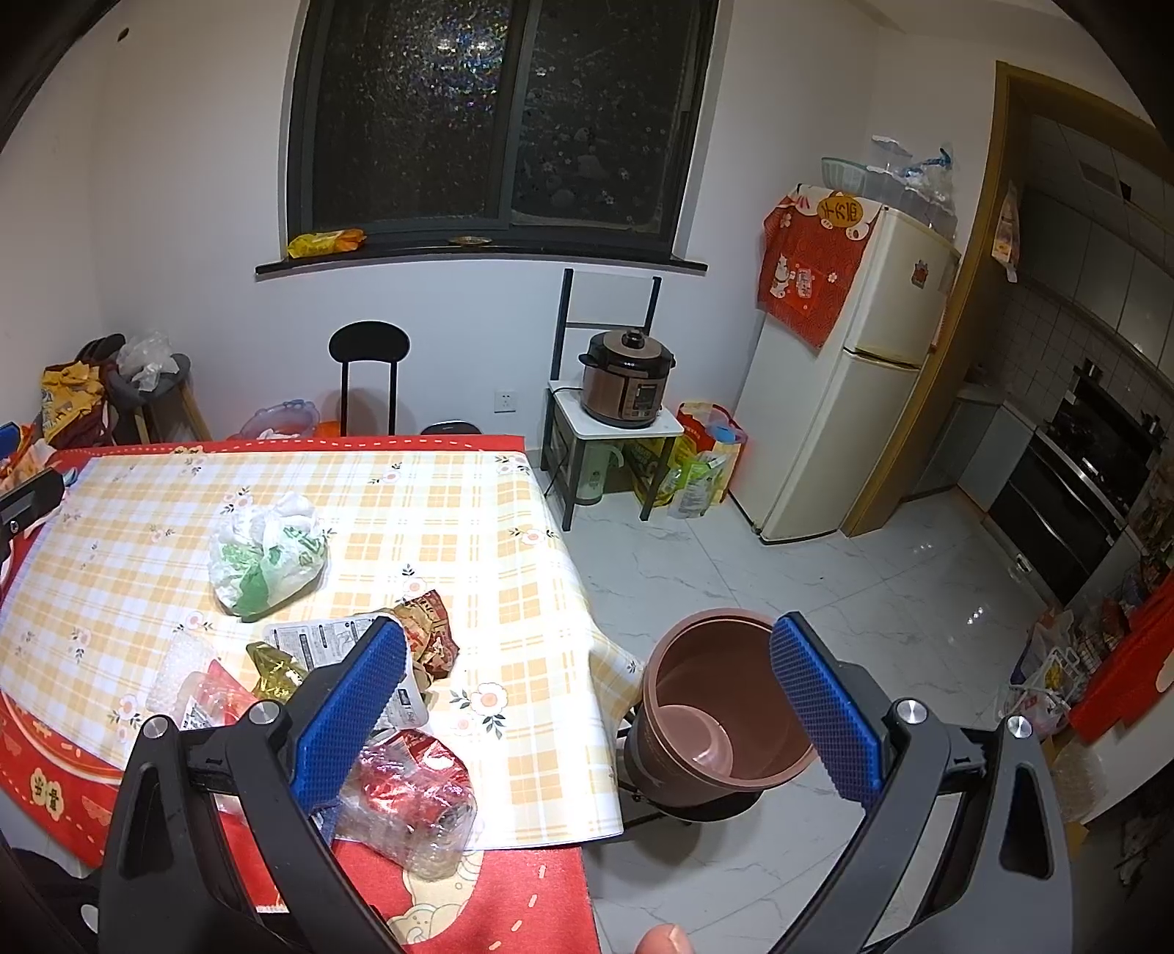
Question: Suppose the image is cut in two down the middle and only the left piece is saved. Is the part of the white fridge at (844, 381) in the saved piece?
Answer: no

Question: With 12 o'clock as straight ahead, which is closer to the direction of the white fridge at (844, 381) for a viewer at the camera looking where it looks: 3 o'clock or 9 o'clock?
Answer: 3 o'clock

